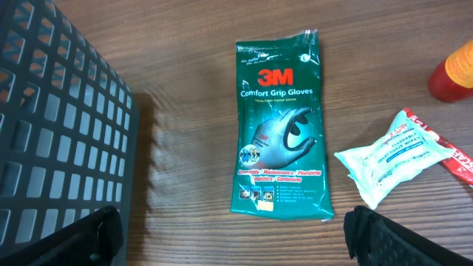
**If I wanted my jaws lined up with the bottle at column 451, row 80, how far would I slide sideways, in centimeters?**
Right by 27.9cm

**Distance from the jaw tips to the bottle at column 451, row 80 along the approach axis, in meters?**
Approx. 0.238m

